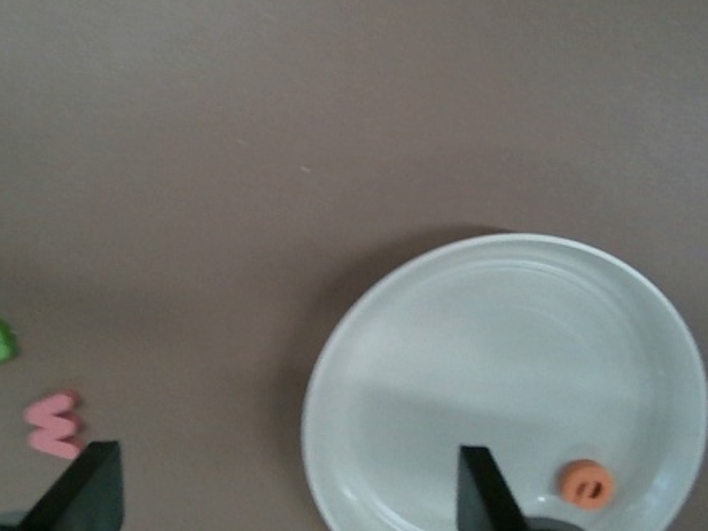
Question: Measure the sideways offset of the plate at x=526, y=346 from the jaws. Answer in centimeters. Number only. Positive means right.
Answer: +10.9

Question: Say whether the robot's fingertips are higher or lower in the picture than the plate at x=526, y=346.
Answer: lower

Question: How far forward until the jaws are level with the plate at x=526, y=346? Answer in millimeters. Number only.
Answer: 150

